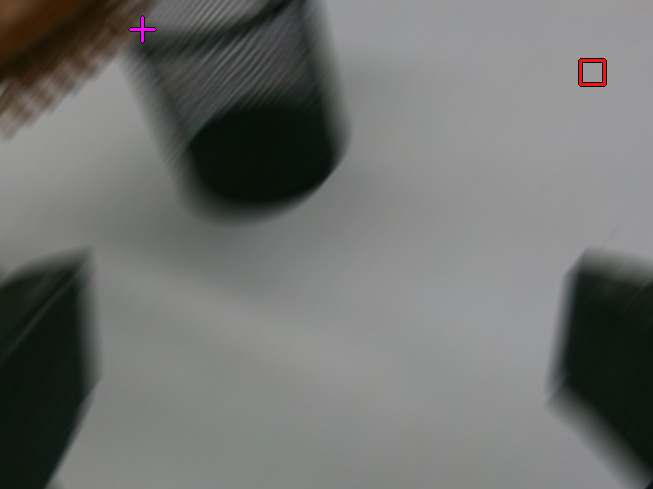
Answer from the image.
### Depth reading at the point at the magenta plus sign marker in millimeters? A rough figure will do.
268

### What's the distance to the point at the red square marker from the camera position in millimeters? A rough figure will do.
319

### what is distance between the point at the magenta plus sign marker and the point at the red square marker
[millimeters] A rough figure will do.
219

